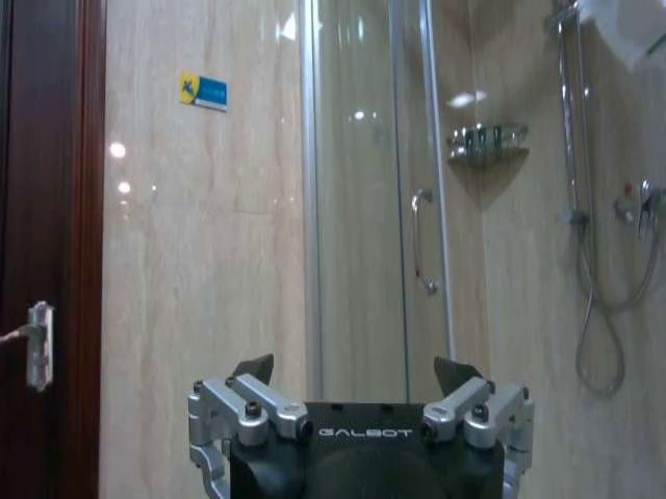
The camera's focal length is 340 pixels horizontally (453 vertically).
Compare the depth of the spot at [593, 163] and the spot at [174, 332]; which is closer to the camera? The spot at [174, 332] sits closer.
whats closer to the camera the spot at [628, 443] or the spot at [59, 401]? The spot at [59, 401] sits closer.
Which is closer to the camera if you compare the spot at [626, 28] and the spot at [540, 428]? The spot at [626, 28] is nearer the lens.
